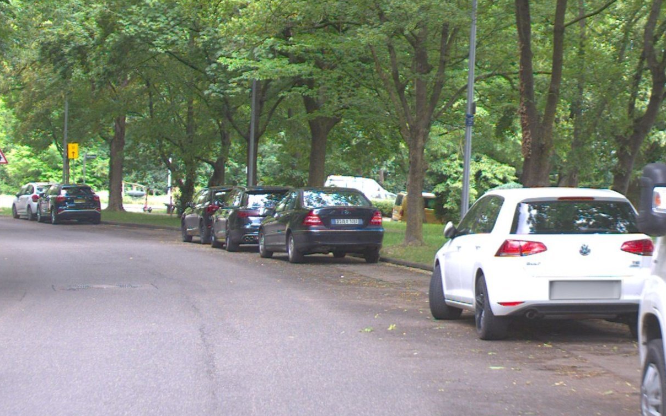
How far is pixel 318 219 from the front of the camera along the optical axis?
3441cm

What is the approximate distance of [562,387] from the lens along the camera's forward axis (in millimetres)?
14106

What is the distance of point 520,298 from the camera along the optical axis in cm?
1761

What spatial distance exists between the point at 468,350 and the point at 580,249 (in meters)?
1.48

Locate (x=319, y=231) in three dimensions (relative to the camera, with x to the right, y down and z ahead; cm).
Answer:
(-25, 43, 3445)

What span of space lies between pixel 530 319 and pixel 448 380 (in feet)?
12.7

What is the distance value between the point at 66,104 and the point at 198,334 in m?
59.1

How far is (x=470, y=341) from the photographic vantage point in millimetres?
18059

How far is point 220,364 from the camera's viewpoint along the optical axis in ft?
51.4

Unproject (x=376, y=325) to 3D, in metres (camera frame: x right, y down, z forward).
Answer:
(0.46, 1.23, 19.90)

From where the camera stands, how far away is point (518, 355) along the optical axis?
54.5 feet

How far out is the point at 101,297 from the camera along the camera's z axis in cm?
2481

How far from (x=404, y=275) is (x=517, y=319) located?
39.9ft

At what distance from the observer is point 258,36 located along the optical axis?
4064 cm

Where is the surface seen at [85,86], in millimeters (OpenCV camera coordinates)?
(-9844, -4792, 75536)

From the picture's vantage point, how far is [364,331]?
19113mm

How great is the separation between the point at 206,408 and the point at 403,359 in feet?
12.7
